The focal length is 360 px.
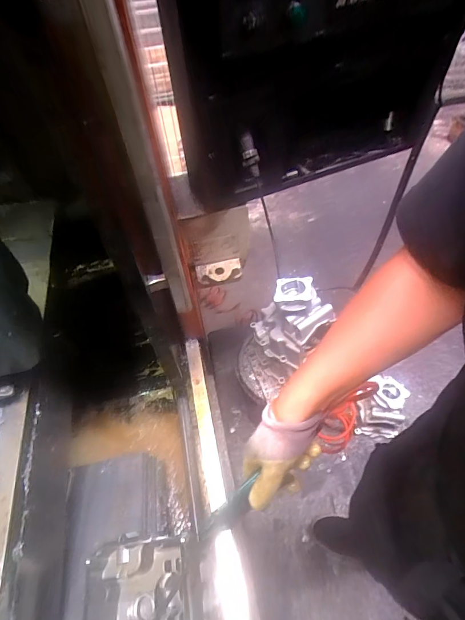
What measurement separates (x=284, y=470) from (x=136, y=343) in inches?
38.70

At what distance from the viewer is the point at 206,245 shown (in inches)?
32.50

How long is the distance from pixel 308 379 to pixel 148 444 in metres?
0.779

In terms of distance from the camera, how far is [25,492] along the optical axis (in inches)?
25.55

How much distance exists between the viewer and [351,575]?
108.9 centimetres

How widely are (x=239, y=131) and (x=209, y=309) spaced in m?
1.259

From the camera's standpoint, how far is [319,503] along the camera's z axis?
1.201 m

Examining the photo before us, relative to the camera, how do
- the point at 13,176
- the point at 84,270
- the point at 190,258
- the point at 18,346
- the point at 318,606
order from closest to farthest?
the point at 18,346 < the point at 190,258 < the point at 318,606 < the point at 13,176 < the point at 84,270

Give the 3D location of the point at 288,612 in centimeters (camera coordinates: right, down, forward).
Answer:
(16.4, 88.0, 103.4)

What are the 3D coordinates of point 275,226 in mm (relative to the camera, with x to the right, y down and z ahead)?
(285, -549, 2347)

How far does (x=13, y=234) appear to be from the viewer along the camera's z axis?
1.111 metres

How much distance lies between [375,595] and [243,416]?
676mm

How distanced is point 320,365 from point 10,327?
50.9 centimetres

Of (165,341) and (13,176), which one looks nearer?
(165,341)

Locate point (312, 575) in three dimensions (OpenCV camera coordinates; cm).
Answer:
(24.6, 81.5, 108.9)

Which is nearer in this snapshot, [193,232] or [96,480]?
[193,232]

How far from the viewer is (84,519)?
820mm

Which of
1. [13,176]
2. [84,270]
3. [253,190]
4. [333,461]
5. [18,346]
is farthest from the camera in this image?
[84,270]

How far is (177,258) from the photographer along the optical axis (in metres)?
0.616

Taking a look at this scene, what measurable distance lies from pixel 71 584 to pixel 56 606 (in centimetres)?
4.0

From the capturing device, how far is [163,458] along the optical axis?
1044 millimetres

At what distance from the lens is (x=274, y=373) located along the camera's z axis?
3.557 ft
